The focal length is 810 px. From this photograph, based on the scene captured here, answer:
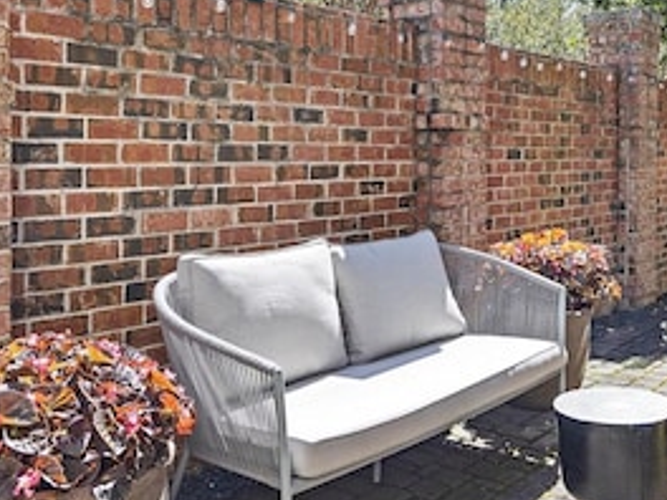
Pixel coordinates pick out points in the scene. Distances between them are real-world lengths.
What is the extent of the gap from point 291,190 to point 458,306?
0.98 meters

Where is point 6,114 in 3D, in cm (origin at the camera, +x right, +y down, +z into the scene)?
(-98, -41, 246)

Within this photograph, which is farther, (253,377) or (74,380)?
(253,377)

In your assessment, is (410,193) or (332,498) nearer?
(332,498)

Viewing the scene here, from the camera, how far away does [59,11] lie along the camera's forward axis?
2.75 m

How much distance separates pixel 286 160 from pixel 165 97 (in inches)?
29.1

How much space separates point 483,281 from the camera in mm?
3950

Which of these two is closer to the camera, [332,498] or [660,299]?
[332,498]

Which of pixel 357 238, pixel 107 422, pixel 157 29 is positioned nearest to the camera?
pixel 107 422

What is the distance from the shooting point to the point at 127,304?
3090 mm

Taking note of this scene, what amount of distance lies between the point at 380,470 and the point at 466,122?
2.01 metres

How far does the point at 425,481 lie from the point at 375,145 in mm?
1682

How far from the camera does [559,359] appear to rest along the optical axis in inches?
141

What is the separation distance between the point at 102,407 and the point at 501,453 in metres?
2.07

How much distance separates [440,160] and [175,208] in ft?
5.65

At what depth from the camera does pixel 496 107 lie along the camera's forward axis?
16.3ft

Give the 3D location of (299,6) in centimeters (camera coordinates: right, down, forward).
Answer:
(-15, -111, 358)

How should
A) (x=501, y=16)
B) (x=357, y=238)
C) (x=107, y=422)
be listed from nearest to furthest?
(x=107, y=422), (x=357, y=238), (x=501, y=16)

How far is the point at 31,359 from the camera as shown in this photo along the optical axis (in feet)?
7.12

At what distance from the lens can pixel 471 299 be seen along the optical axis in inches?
157

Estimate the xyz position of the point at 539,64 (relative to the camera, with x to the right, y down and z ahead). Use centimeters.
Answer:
(140, -127, 532)

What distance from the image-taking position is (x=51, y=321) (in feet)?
9.45

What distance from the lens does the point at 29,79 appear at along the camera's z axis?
8.84 feet
